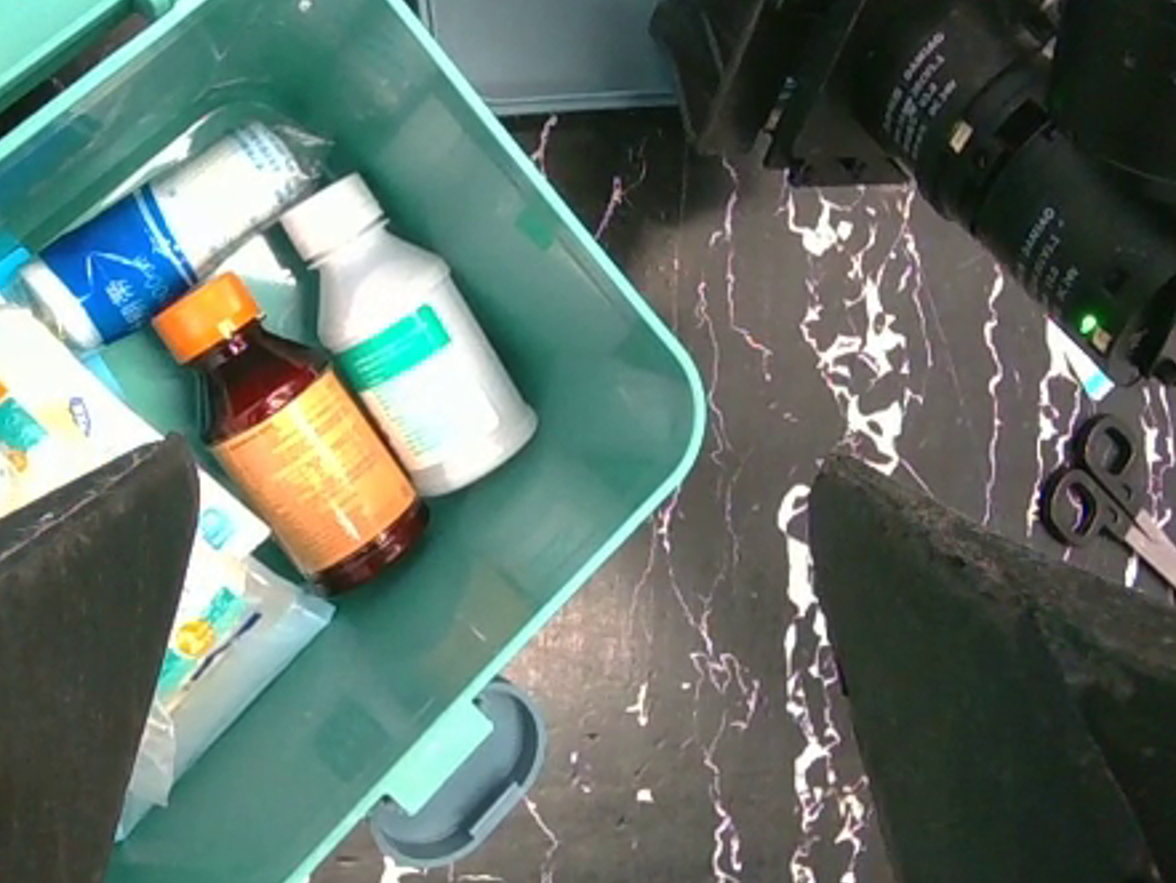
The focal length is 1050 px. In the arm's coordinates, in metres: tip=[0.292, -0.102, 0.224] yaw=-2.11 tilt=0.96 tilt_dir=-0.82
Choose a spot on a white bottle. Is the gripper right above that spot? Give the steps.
White bottle: pixel (406, 340)
Spot straight below the gripper: (295, 417)
Offset right in the picture ≈ 0.032 m
Offset up in the picture ≈ 0.023 m
Picture right, in the arm's axes = (cos(yaw), sin(yaw)) = (cos(-2.11), sin(-2.11)) = (-0.513, -0.858)
Picture up, in the arm's axes = (-sin(yaw), cos(yaw)) = (0.858, -0.513)
Move = offset right · picture right + offset up · picture up = 0.032 · (-0.513, -0.858) + 0.023 · (0.858, -0.513) = (0.003, -0.039) m
Goal = tip + move = (0.292, -0.102) + (0.003, -0.039) = (0.295, -0.141) m
Length of the move = √(0.003² + (-0.039)²) = 0.039 m
Lined up (within 0.02 m)? 0.039 ≥ 0.02, so no
